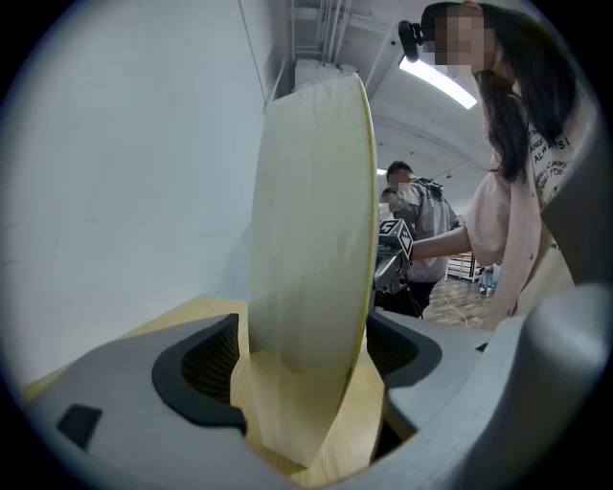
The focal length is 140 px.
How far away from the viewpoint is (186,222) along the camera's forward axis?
1.367ft

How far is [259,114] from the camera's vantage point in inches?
33.80

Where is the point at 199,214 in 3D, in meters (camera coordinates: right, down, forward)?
(-0.419, -0.115, 0.483)

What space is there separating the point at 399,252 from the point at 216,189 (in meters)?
0.717

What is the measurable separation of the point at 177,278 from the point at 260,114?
123.8 centimetres

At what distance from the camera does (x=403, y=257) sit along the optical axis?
0.257 meters

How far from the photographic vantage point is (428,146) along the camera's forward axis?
241.7 cm

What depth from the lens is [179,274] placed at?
0.397m

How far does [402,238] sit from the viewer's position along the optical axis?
262mm

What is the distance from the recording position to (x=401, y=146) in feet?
8.926

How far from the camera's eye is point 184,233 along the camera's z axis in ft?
1.350

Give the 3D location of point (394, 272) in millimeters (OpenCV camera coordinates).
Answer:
(161, 52, 241)

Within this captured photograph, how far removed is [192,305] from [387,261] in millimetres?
613

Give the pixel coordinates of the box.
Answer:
[312,240]
